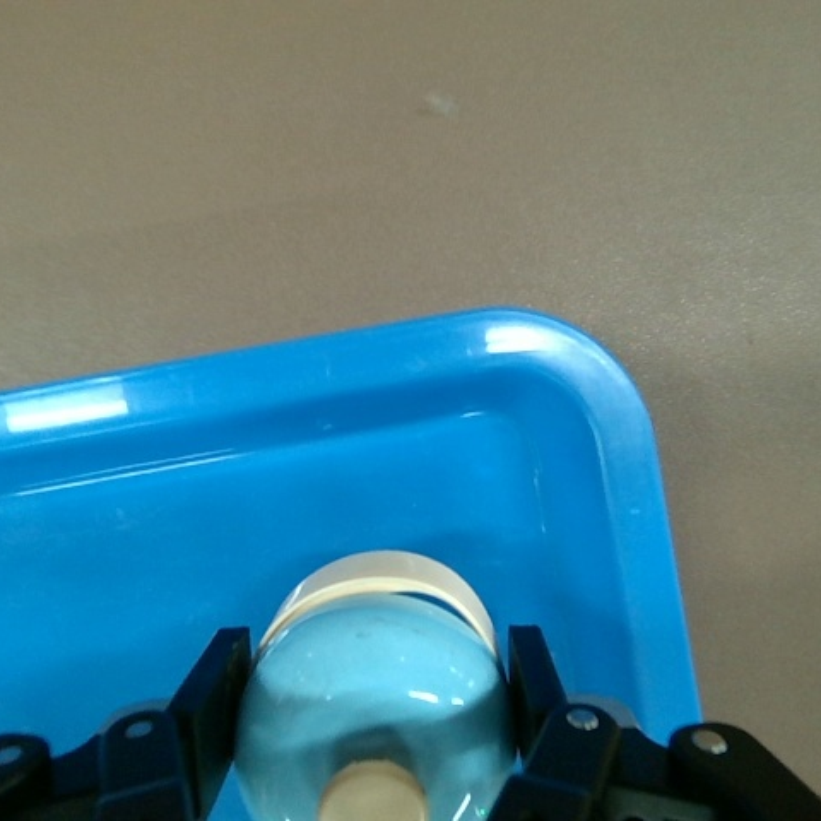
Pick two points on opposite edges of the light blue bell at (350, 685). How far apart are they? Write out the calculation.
Real size ≈ 5.3 cm
Opposite edges: (247, 685), (505, 685)
Apparent size = 505 − 247 = 258 px
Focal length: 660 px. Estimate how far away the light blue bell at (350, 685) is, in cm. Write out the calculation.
Depth = focal length × real size ÷ apparent size = 660 × 5.3 ÷ 258 = 13.6 cm
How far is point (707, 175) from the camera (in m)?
0.187
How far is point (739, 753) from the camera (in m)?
0.100
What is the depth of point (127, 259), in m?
0.183
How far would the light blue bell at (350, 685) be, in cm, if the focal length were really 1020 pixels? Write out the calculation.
Depth = focal length × real size ÷ apparent size = 1020 × 5.3 ÷ 258 = 21.0 cm
